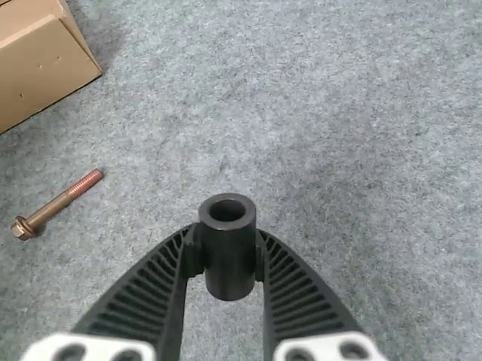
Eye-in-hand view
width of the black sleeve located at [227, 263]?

It's about 0.019 meters across.

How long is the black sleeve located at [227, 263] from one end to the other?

About 0.042 meters.

